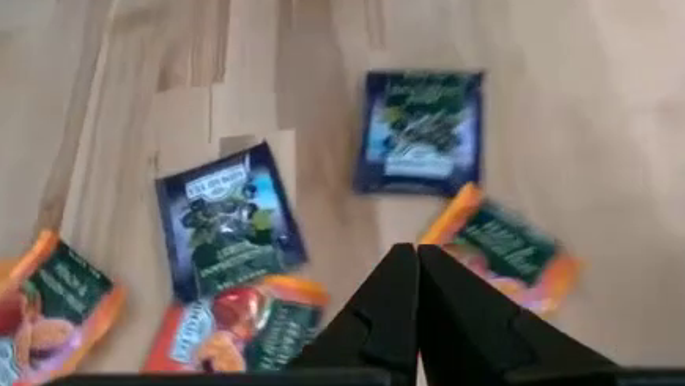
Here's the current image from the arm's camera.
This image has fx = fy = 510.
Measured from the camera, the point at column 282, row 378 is 35 millimetres away.
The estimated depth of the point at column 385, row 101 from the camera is 280 millimetres.
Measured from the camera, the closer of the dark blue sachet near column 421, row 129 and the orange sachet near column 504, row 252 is the orange sachet.
